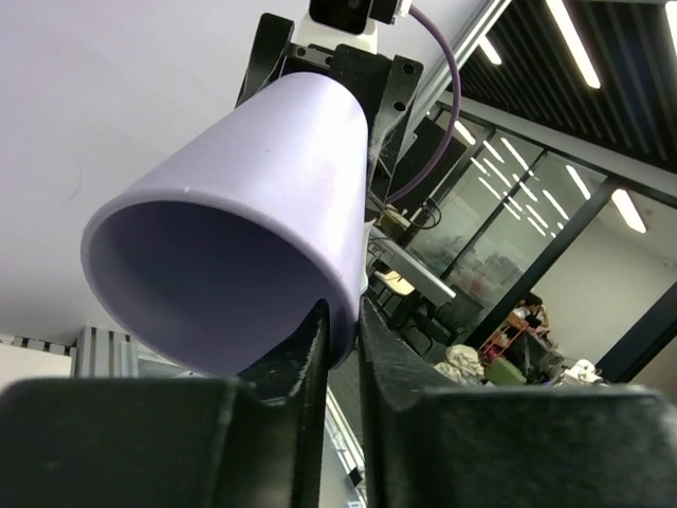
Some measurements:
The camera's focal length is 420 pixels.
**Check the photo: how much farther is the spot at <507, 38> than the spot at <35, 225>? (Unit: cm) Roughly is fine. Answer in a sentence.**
The extra depth of the spot at <507, 38> over the spot at <35, 225> is 297 centimeters.

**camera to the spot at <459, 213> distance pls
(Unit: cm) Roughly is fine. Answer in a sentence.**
The spot at <459, 213> sits 553 centimeters from the camera.

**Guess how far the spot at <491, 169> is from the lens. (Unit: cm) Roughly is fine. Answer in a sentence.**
Looking through the camera, the spot at <491, 169> is about 542 centimeters away.

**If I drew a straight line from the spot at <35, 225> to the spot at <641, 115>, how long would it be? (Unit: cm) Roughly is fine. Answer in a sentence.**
The distance separating the spot at <35, 225> and the spot at <641, 115> is roughly 409 centimeters.

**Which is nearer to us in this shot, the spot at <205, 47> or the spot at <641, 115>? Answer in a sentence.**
Of the spot at <205, 47> and the spot at <641, 115>, the one in front from the camera's view is the spot at <205, 47>.

